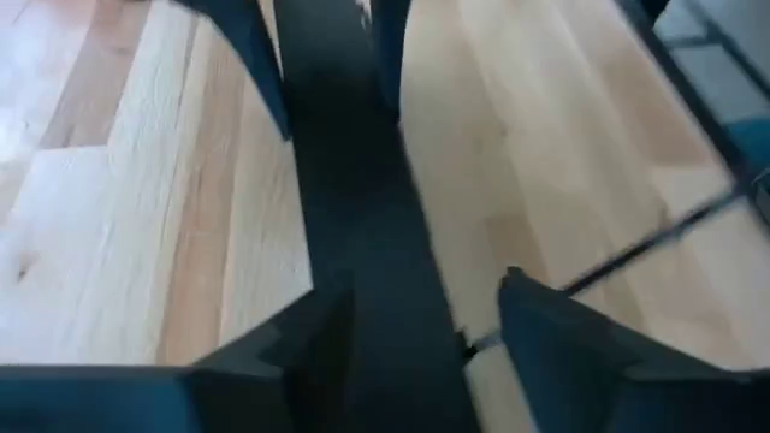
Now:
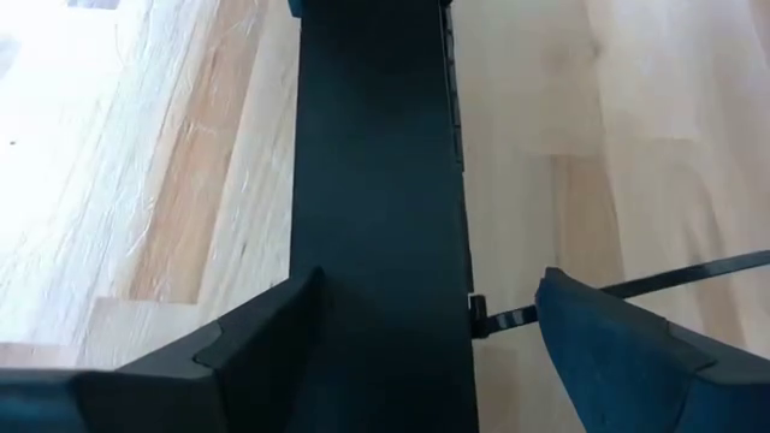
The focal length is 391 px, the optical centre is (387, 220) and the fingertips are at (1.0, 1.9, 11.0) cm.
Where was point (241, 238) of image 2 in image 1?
[246, 321]
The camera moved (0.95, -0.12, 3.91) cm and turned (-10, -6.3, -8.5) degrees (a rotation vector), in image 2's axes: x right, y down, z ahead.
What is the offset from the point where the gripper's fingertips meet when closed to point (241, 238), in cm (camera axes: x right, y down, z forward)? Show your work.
Same point in image 1: (246, 321)
Lens distortion: small
With the camera's turn undone = (246, 321) rotated by (10, 6.3, 8.5) degrees = (288, 231)
Disparity in x = 288 - 241 = 47 px
Pixels from centre = 288 - 387 = -99 px
Depth = (focal length × move right - pixels from centre × move ahead) / disparity = (391 × 0.95 - (-99) × 3.91) / 47 = (371.45 - (-387.09)) / 47 = 758.54 / 47 = 16.1 cm
Right of the camera = (x - centre x) × depth / focal length = (241 - 387) × 16.1 / 391 = -6.0 cm
Down from the camera = (y - centre y) × depth / focal length = (238 - 220) × 16.1 / 391 = 0.7 cm
From the fingertips = (right, down, depth) - fingertips = (-6.0, 0.7, 16.1) - (1.0, 1.9, 11.0) = (-7.0, -1.2, 5.1) cm
Between the fingers? no
